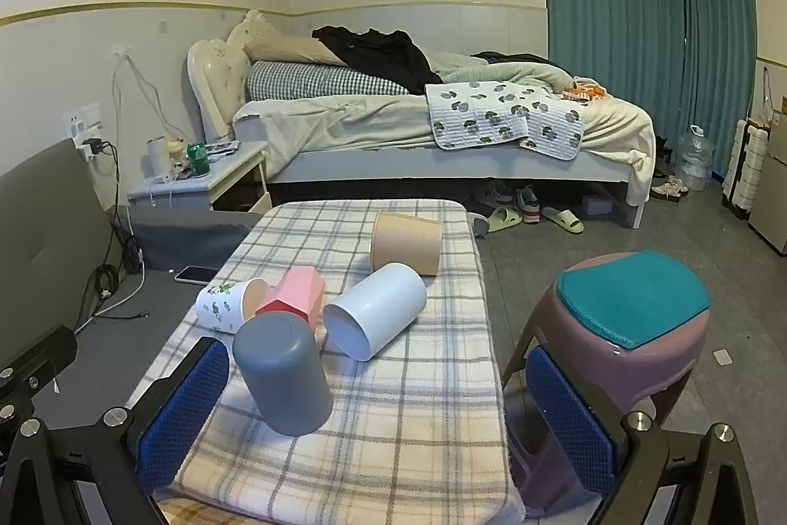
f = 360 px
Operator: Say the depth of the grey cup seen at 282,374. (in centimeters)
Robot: about 25 cm
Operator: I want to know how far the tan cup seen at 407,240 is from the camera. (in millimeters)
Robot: about 451 mm
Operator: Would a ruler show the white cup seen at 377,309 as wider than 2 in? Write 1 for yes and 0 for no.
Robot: 1
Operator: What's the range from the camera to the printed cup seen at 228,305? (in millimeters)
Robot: about 369 mm
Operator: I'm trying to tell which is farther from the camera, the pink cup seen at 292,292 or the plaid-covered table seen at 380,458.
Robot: the pink cup
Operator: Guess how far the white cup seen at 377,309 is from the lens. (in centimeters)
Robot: about 35 cm
